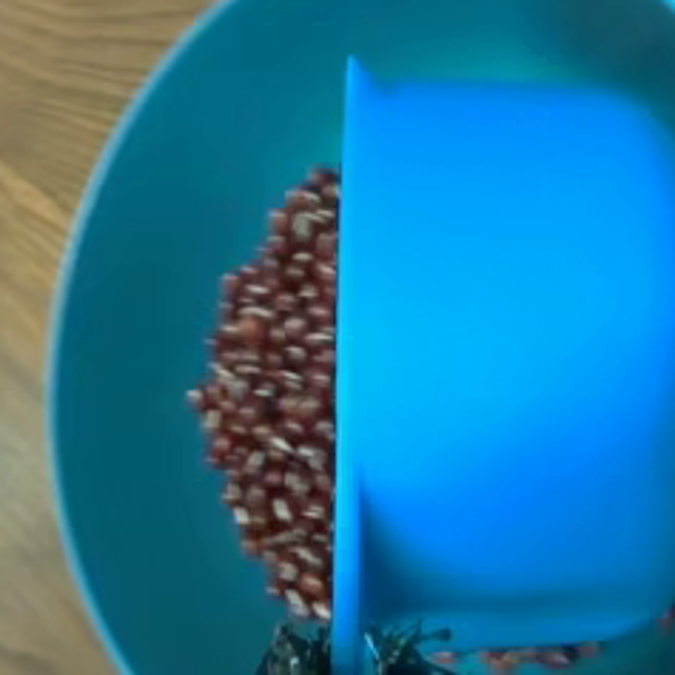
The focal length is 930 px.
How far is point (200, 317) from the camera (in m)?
0.237
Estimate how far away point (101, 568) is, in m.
0.191
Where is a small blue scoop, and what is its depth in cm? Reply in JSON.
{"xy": [536, 309], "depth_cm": 10.3}
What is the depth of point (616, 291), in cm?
10.4
